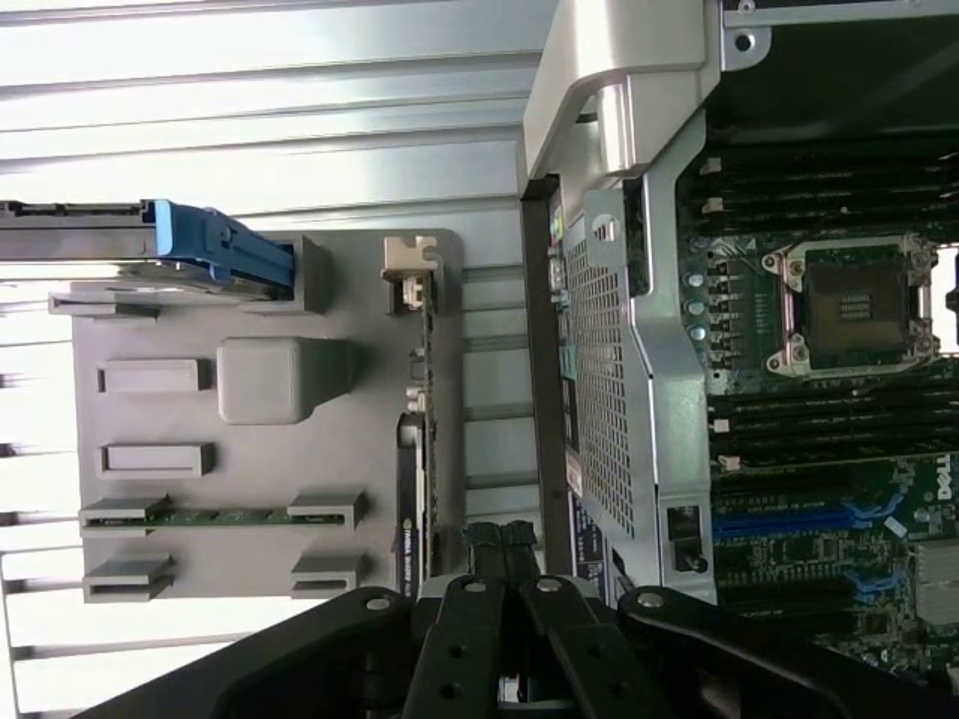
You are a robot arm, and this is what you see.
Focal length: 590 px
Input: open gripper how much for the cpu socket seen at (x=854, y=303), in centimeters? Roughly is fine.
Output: 8 cm
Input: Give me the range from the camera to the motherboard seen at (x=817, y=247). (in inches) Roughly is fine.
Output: 13 in
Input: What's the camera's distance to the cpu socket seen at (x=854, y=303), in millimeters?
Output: 321 mm
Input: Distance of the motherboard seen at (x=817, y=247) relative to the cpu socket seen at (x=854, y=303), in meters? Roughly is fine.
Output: 0.04 m
